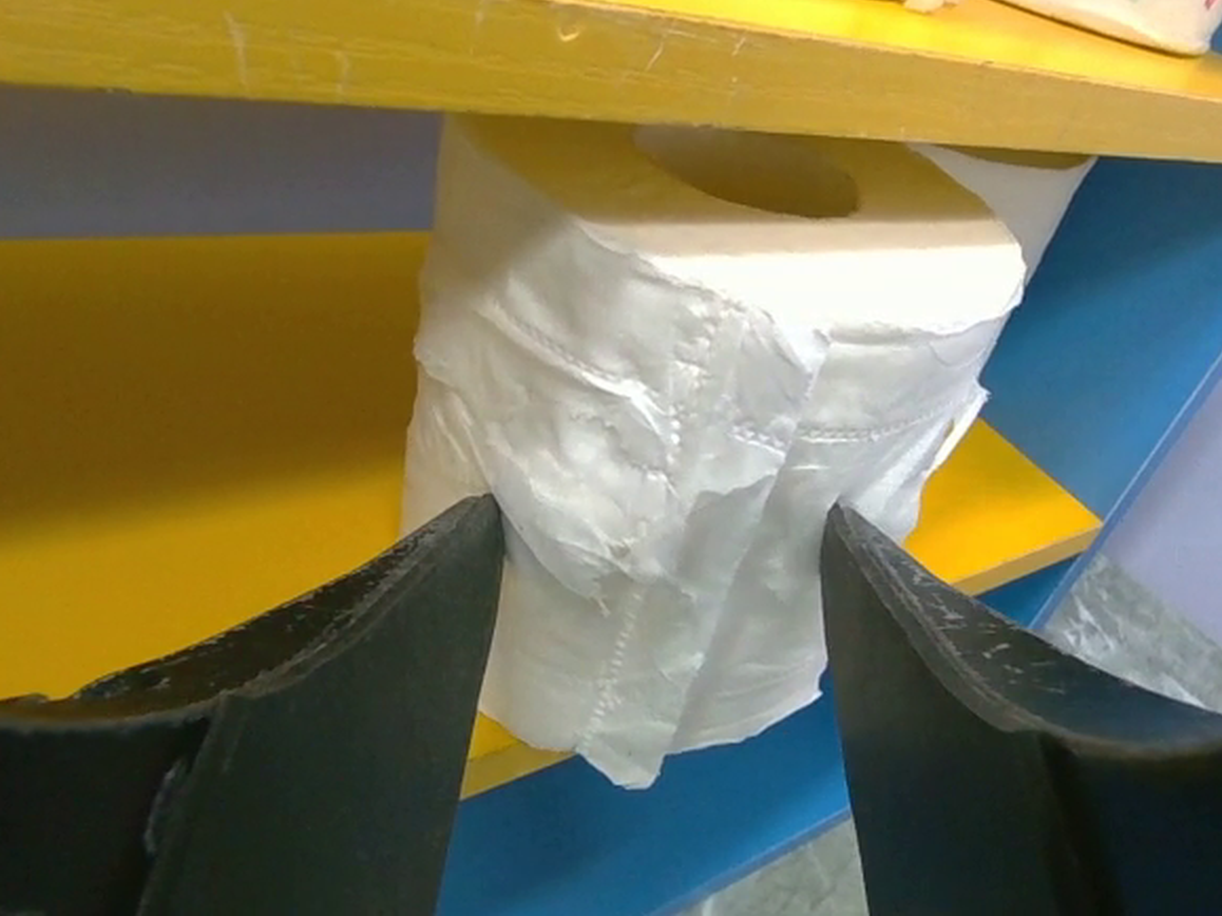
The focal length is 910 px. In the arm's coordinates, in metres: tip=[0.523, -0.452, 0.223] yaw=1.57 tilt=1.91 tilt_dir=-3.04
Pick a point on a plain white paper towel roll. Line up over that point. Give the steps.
Plain white paper towel roll: at (720, 298)
Going straight down, the gripper lands at: (658, 522)
Error right in the image ~ -0.004 m
Error up in the image ~ -0.014 m (measured in the arm's xy plane; from this camera angle, the point appears above the landing spot)
Image right, in the arm's axes = (cos(yaw), sin(yaw)) = (cos(1.57), sin(1.57)) = (0.001, 1.000)
Image up, in the arm's axes = (-sin(yaw), cos(yaw)) = (-1.000, 0.001)
Move = error right * image right + error up * image up = -0.004 * (0.001, 1.000) + (-0.014) * (-1.000, 0.001) = (0.014, -0.004) m
Goal = tip + move = (0.523, -0.452) + (0.014, -0.004) = (0.537, -0.456) m
Distance to move = sqrt(0.014**2 + (-0.004)**2) = 0.015 m
Lined up already (within 0.02 m)? 0.015 < 0.02, so yes
